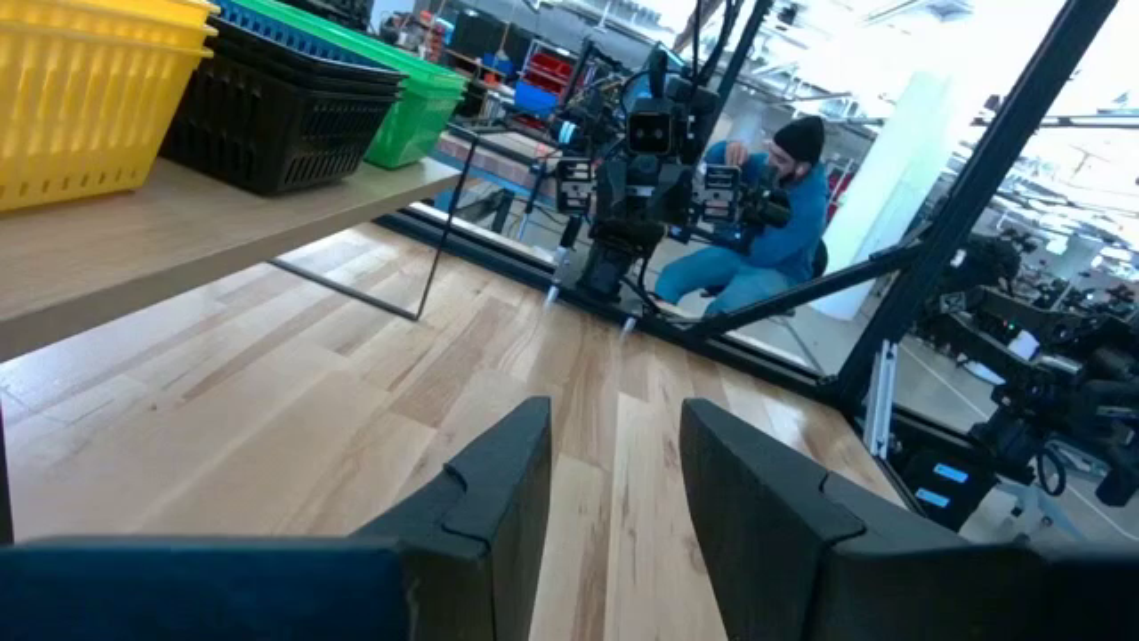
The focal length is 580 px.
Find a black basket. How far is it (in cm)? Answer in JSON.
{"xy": [274, 125], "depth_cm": 24.2}
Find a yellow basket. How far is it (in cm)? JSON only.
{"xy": [93, 88], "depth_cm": 17.1}
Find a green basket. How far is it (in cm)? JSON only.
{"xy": [417, 118], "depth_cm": 39.7}
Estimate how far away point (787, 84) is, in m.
3.745
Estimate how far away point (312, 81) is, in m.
0.238
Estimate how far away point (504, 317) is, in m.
0.633
